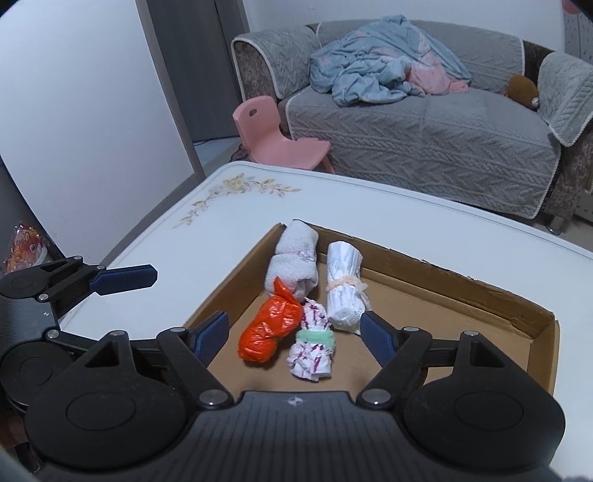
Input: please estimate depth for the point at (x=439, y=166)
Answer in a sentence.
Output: The z-distance from the camera to the point at (x=439, y=166) is 36.6 inches.
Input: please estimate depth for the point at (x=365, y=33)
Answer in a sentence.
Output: The z-distance from the camera to the point at (x=365, y=33) is 39.7 inches.
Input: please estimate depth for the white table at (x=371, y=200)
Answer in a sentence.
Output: The z-distance from the camera to the white table at (x=371, y=200) is 15.8 inches.
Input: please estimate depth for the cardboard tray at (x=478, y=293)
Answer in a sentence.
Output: The z-distance from the camera to the cardboard tray at (x=478, y=293) is 8.8 inches.
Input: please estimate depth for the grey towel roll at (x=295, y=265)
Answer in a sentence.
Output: The z-distance from the camera to the grey towel roll at (x=295, y=265) is 10.5 inches.
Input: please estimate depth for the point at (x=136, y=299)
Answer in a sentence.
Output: The z-distance from the camera to the point at (x=136, y=299) is 13.8 inches.
